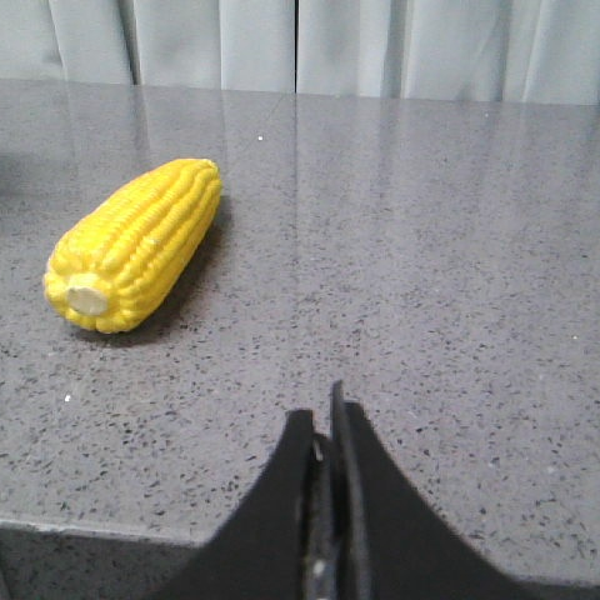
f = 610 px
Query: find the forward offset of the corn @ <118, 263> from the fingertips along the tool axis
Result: 0.145 m
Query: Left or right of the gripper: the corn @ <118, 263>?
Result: left
